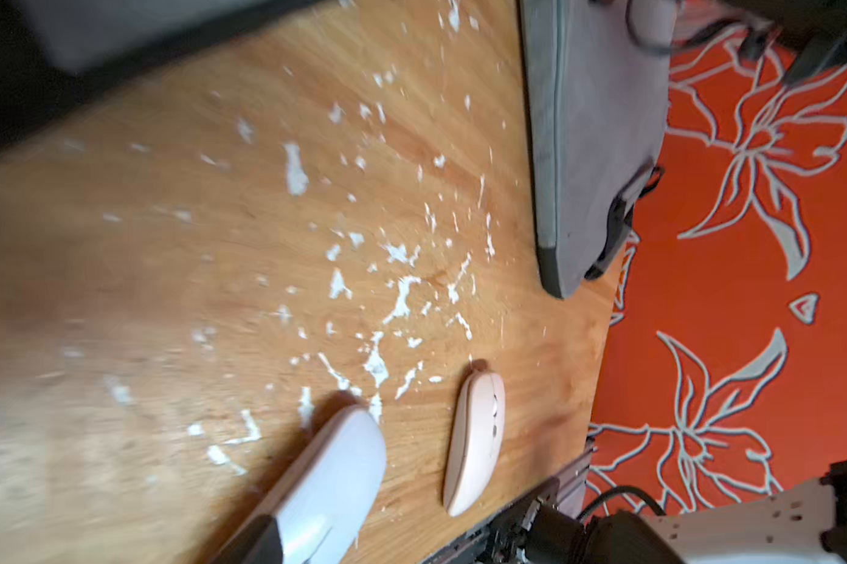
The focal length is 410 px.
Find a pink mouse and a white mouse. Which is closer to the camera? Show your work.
Pink mouse: at (475, 442), depth ≈ 31.0 cm
White mouse: at (331, 492), depth ≈ 19.3 cm
Depths: 19.3 < 31.0
Closer: white mouse
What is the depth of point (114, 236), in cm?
12.7
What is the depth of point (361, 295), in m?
0.22
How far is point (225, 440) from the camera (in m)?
0.17
